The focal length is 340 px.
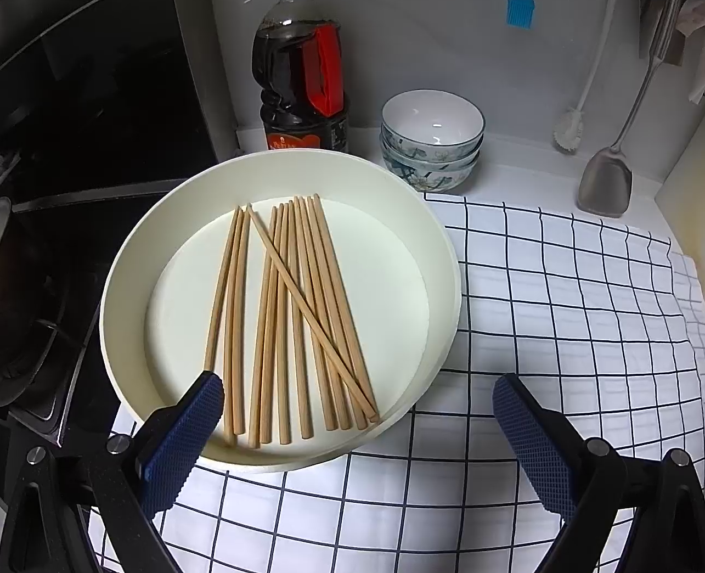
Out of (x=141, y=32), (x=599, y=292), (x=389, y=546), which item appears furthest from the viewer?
(x=599, y=292)

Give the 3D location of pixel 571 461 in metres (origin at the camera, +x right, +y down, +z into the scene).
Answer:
(0.052, 0.043, 0.060)

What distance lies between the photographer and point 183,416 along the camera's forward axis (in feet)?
0.265

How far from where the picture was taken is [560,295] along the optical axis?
31.3 cm

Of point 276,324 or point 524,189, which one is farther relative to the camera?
point 524,189

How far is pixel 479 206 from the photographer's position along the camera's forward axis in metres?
0.356

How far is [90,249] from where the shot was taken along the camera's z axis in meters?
0.364

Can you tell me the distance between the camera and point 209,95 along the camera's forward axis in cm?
33.4

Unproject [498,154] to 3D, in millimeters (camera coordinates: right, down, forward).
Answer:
(207, -187, 421)

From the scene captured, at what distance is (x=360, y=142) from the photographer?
1.367 ft

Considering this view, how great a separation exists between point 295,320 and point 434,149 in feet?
0.689

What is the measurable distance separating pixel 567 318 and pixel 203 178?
399 millimetres

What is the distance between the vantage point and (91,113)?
0.988 ft

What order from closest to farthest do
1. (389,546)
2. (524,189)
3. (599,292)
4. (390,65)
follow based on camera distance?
(389,546) < (599,292) < (390,65) < (524,189)

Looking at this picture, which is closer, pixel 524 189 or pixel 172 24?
pixel 172 24

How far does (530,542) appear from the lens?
7.36 inches

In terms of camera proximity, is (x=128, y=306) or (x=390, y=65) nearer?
(x=128, y=306)

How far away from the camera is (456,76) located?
34.5 cm

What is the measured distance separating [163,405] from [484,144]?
19.02 inches

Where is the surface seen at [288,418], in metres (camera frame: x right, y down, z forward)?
(-0.047, 0.097, 0.232)

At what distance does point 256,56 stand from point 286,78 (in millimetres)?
40

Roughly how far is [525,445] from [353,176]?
28.7 centimetres

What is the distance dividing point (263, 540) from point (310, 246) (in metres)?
0.260
